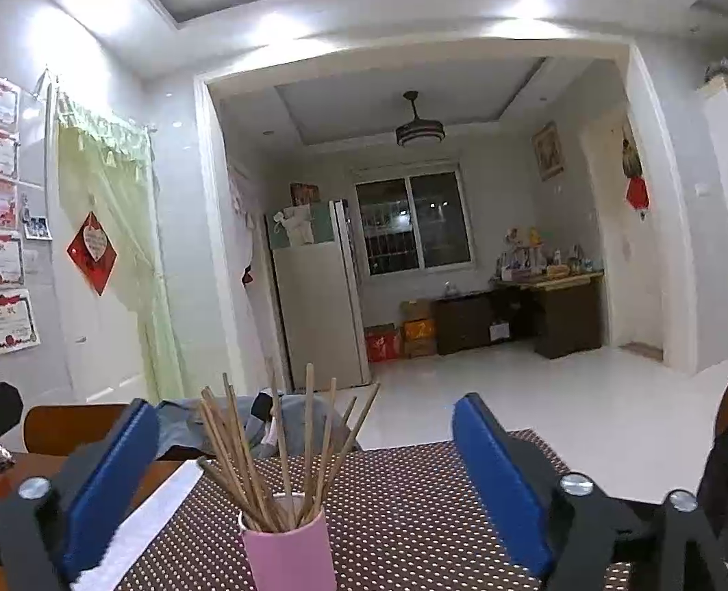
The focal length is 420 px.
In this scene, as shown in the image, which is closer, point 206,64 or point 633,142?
point 206,64

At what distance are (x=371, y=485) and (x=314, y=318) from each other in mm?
3168

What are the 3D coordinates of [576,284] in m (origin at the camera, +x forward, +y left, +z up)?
(3.415, -1.895, 0.084)

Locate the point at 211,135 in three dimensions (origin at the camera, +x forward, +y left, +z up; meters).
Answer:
(2.275, 0.882, 0.953)

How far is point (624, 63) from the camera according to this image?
2.351 meters

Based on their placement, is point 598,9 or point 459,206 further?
point 459,206

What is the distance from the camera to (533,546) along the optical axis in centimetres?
7.2

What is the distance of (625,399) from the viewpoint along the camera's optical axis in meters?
2.209

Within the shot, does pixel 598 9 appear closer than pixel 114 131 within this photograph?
No

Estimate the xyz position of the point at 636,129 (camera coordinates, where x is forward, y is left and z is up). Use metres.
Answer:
(2.493, -2.075, 1.179)

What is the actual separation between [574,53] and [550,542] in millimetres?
3278

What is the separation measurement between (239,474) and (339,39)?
2.502 metres

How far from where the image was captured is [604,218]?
328.2 cm

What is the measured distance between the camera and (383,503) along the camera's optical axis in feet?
1.747

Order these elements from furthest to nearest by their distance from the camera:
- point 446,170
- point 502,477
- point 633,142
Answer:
point 446,170 > point 633,142 > point 502,477

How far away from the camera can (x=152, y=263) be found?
2145 mm

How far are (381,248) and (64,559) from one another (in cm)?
478.3

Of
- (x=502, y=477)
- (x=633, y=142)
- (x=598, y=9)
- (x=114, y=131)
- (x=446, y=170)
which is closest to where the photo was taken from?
(x=502, y=477)

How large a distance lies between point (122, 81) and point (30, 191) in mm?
1121

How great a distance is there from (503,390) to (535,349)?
1119 millimetres

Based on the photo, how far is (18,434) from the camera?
937mm

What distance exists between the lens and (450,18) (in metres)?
2.181

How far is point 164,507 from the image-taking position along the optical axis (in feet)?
1.752
